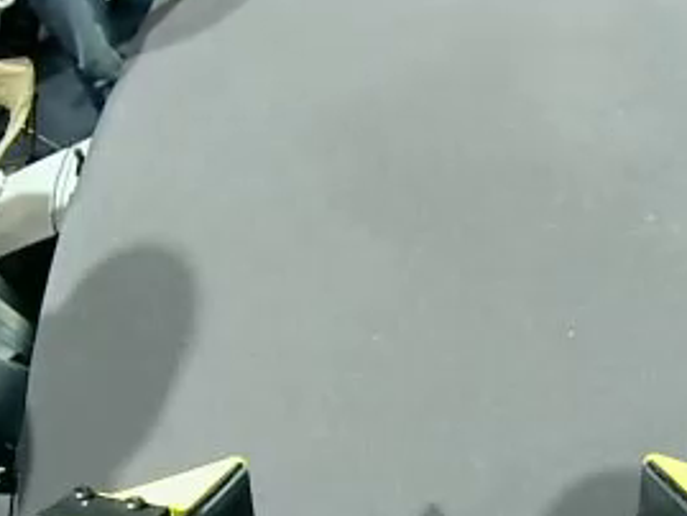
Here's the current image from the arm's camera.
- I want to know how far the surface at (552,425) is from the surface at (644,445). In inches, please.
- Approx. 1.8 in.
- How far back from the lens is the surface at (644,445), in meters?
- Approx. 0.205 m.
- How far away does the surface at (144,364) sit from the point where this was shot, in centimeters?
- Approx. 31.2 cm.
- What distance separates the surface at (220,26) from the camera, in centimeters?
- Approx. 52.4 cm.
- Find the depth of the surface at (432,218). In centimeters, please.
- Approx. 30.9 cm.
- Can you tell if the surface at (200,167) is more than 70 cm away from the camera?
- No.
